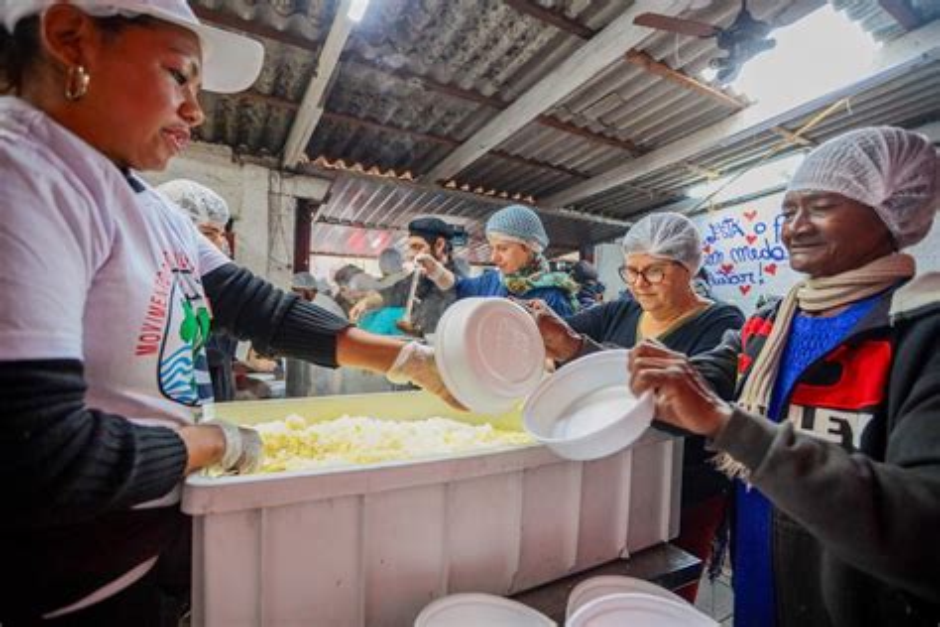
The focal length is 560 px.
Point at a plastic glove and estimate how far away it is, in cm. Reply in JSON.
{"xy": [421, 372], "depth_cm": 116.2}
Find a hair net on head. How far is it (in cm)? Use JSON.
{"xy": [667, 239], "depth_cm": 160.7}
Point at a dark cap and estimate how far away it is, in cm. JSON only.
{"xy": [437, 231], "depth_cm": 238.0}
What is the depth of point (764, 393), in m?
1.041
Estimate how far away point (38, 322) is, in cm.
61.9
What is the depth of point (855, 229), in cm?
100.1
